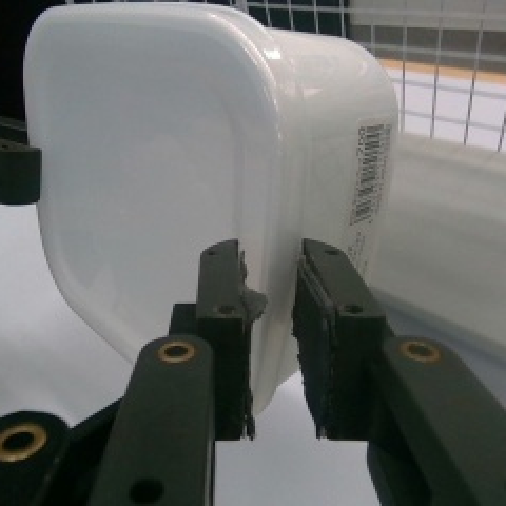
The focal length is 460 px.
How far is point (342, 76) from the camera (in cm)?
11.6
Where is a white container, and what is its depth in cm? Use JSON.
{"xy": [203, 112], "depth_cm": 11.7}
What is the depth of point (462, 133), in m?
0.37
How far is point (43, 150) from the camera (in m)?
0.18
